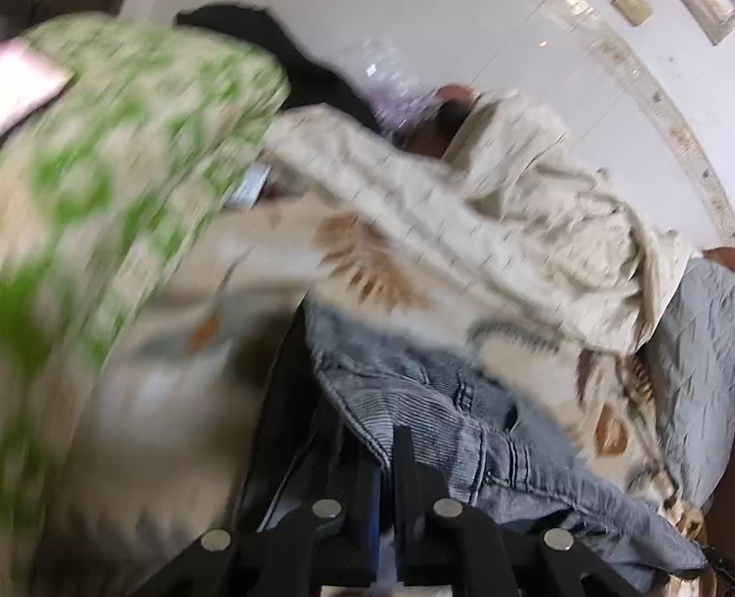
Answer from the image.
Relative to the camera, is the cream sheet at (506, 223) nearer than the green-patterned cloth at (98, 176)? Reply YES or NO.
NO
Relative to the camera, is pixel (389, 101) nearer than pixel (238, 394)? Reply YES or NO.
NO
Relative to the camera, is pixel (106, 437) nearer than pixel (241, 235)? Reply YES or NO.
YES
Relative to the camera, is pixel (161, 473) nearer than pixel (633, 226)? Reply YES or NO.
YES
